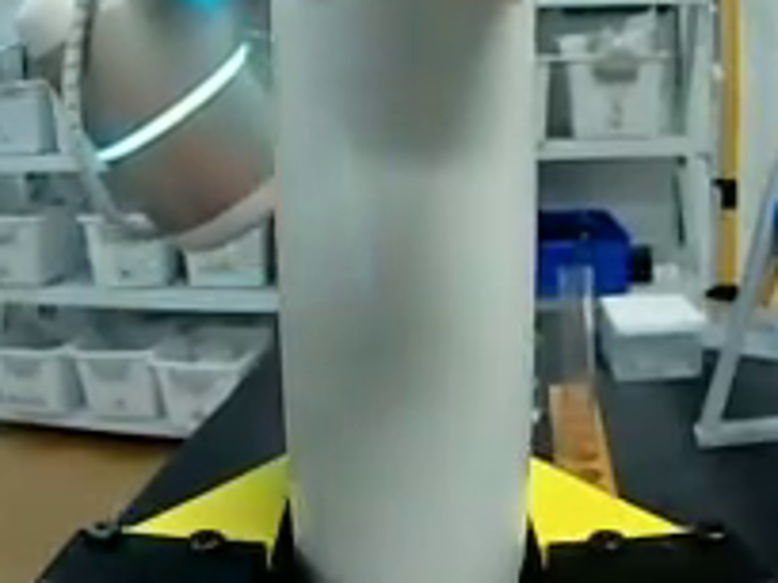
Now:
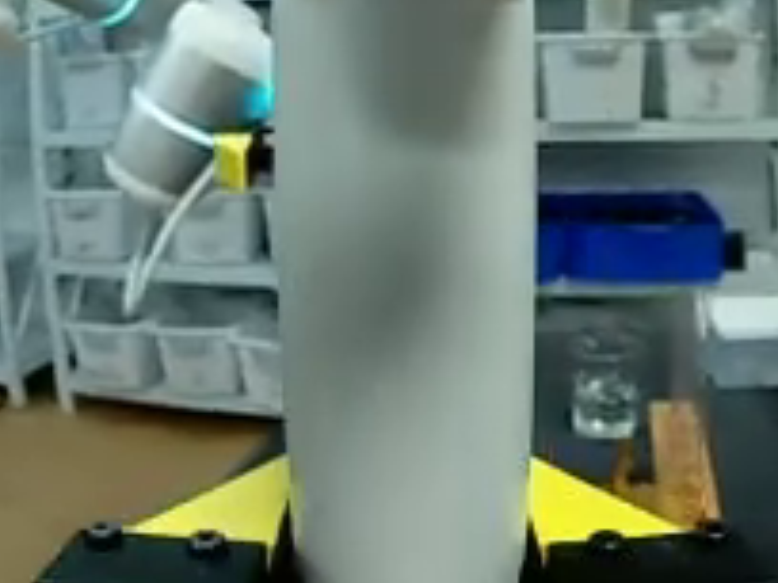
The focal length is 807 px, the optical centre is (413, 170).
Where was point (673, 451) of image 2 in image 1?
[569, 432]
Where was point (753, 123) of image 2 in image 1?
[657, 141]
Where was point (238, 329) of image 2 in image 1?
[156, 352]
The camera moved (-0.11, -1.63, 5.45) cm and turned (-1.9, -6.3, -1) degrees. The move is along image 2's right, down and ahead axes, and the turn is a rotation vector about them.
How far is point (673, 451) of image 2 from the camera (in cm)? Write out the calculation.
Match in image 1: (569, 432)
Lens distortion: too large to triangulate
Estimated depth ≈ 46.6 cm
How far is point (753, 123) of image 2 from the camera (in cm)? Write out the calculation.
Match in image 1: (657, 141)
Lens distortion: too large to triangulate
Estimated depth ≈ 199.4 cm
